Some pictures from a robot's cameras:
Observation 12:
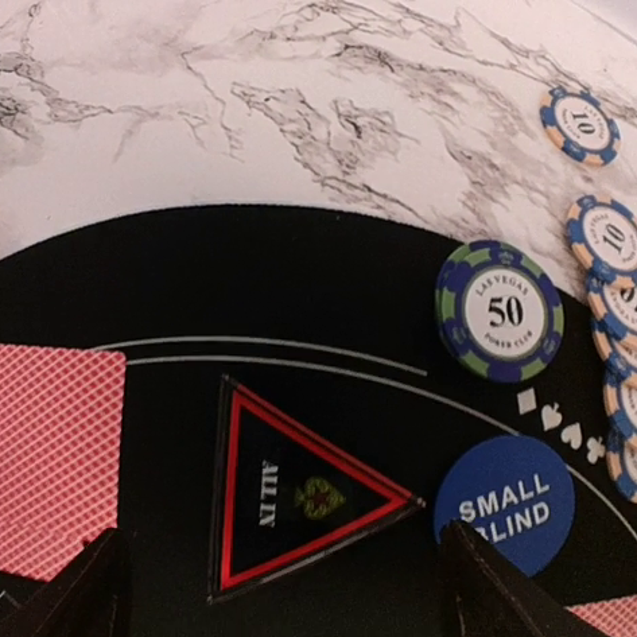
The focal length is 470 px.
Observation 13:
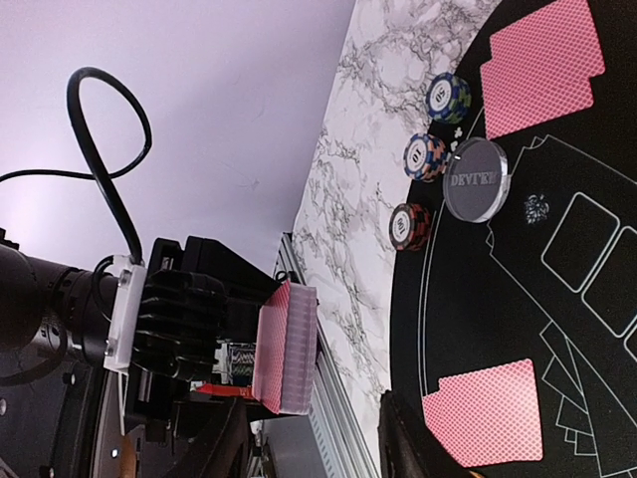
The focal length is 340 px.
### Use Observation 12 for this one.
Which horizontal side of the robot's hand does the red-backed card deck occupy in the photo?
left

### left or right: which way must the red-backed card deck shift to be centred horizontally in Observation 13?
left

